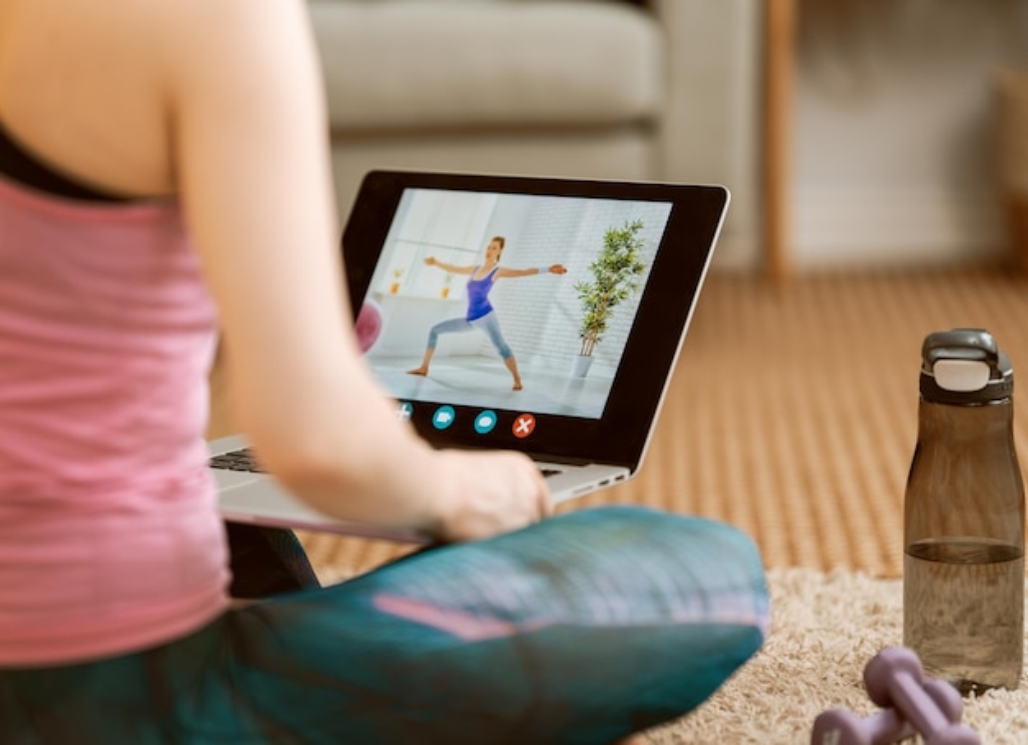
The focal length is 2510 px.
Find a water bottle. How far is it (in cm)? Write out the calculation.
Pixel: (966, 519)
Endpoints: (963, 329), (966, 693)
Span in the image = √((966 - 963)² + (693 - 329)²) = 364 px
Physical span ≈ 25.3 cm
Distance from the camera = focal length × physical span / span in the image = 2510 × 25.3 / 364 = 174.5 cm
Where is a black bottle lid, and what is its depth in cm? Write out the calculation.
Pixel: (964, 368)
Endpoints: (922, 360), (1012, 378)
Span in the image = √((1012 - 922)² + (378 - 360)²) = 92 px
Physical span ≈ 6.2 cm
Distance from the camera = focal length × physical span / span in the image = 2510 × 6.2 / 92 = 169.2 cm
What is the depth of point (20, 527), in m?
1.34
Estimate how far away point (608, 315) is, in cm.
169.4
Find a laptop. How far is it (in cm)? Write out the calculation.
Pixel: (514, 324)
Endpoints: (214, 461), (721, 220)
Span in the image = √((721 - 214)² + (461 - 220)²) = 561 px
Physical span ≈ 38.5 cm
Distance from the camera = focal length × physical span / span in the image = 2510 × 38.5 / 561 = 172.3 cm
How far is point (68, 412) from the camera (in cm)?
133.6
